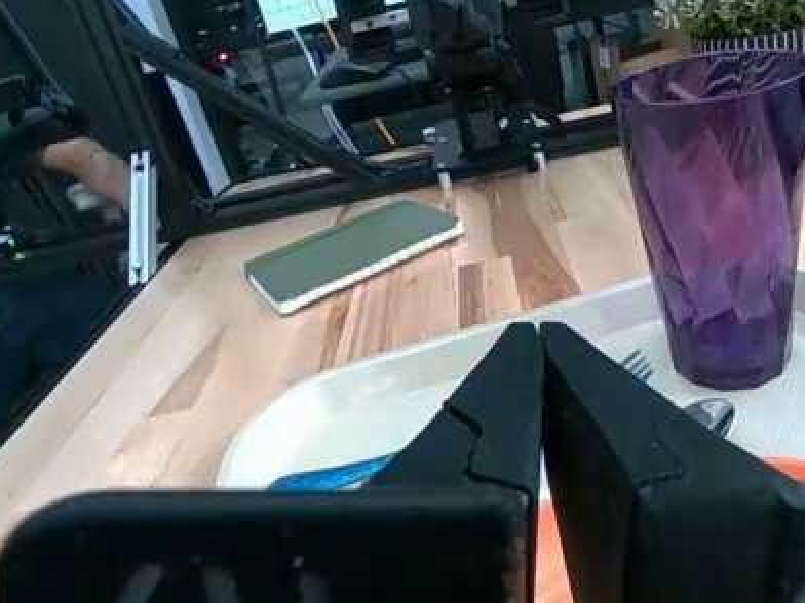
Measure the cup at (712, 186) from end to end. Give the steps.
Real span ≈ 17.2 cm
Endpoints: (712, 54), (712, 386)
Apparent span = 386 - 54 = 332 px
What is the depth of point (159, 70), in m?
0.74
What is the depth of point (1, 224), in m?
0.80
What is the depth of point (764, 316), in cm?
33.1
